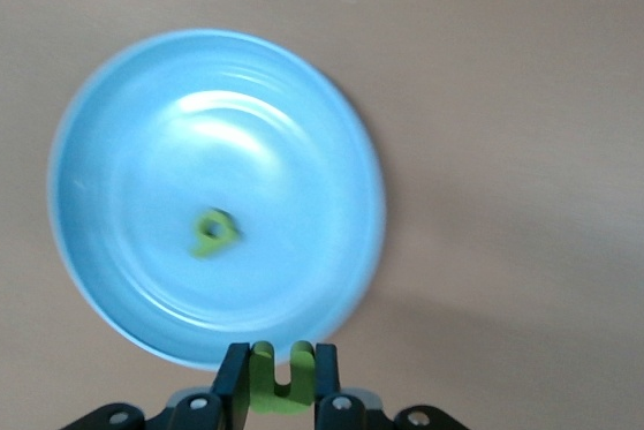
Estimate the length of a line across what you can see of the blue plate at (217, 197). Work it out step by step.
Physical span ≈ 20.1 cm
Opposite edges: (52, 221), (379, 173)
Span in the image = √((379 - 52)² + (221 - 173)²) = 331 px
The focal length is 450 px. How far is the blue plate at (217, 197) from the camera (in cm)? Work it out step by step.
Depth = focal length × physical span / span in the image = 450 × 20.1 / 331 = 27.3 cm
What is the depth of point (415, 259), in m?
0.272
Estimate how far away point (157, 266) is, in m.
0.289
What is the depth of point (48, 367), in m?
0.322
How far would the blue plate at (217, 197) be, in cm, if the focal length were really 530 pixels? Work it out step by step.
Depth = focal length × physical span / span in the image = 530 × 20.1 / 331 = 32.2 cm
